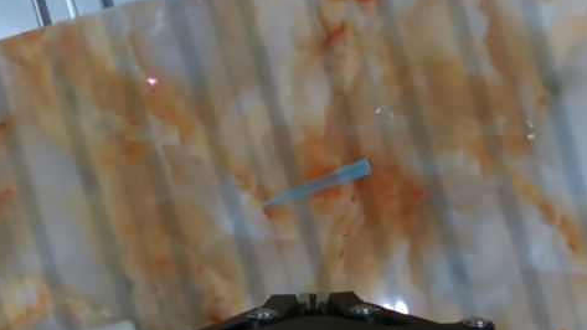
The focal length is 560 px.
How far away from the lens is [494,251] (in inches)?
13.11

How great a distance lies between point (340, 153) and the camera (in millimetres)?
338

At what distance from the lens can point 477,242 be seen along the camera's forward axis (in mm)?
334

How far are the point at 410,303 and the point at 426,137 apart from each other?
0.333 ft

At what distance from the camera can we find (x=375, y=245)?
339mm

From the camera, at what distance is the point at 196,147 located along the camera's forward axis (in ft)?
1.13

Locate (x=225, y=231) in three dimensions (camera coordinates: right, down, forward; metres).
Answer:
(-0.042, 0.041, 0.347)

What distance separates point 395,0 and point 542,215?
6.10 inches

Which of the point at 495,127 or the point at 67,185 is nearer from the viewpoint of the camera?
the point at 495,127

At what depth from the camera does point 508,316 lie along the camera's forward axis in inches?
13.17

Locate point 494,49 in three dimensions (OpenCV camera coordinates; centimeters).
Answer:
(11.9, -6.8, 32.6)

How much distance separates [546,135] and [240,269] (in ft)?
0.66

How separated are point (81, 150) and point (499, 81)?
25.7cm

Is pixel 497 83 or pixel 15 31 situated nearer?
pixel 497 83

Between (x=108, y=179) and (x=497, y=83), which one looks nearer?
(x=497, y=83)

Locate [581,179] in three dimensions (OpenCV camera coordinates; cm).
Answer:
(17.0, 0.8, 32.6)

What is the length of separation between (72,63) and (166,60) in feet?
0.19

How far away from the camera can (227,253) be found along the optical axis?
0.35 metres

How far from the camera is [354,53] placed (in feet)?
1.09

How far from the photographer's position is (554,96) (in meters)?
0.32

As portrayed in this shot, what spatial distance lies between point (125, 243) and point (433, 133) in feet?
0.66
